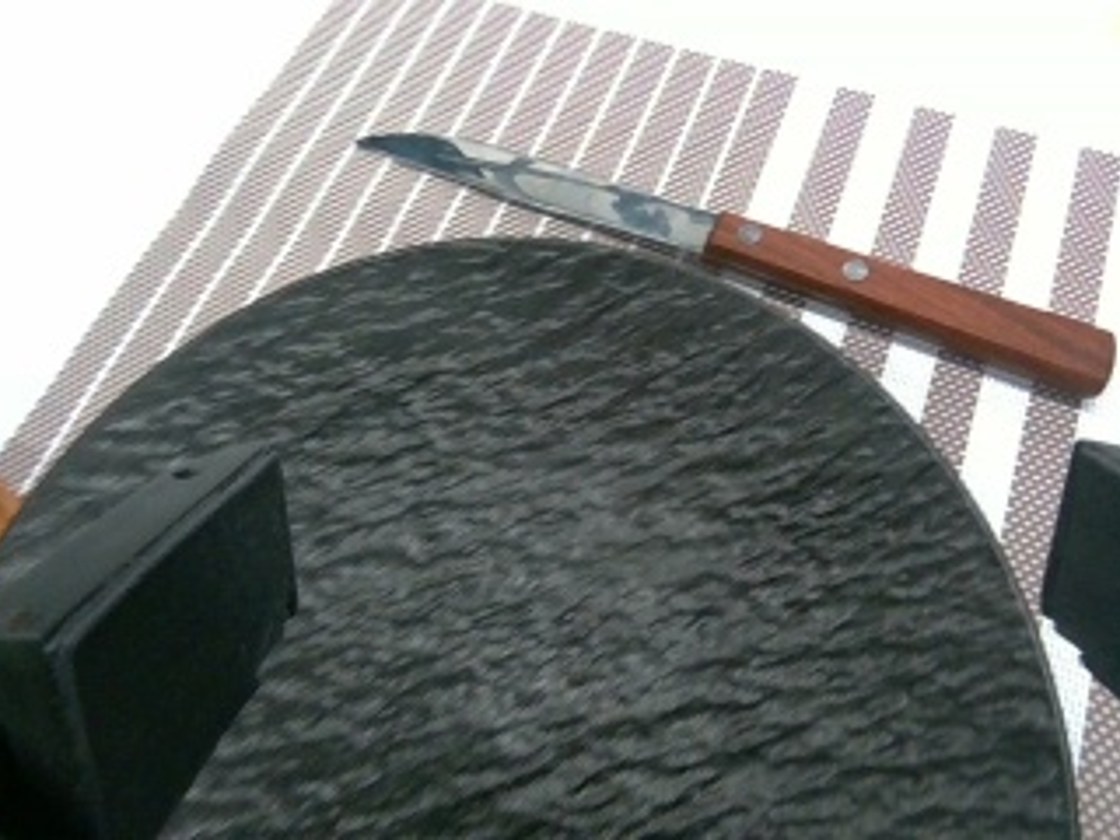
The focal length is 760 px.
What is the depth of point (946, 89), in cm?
21.9
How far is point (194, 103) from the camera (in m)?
0.231
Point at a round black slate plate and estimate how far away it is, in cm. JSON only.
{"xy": [659, 621], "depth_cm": 15.2}
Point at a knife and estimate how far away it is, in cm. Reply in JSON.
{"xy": [1013, 337], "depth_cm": 17.4}
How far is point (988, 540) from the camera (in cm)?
14.2
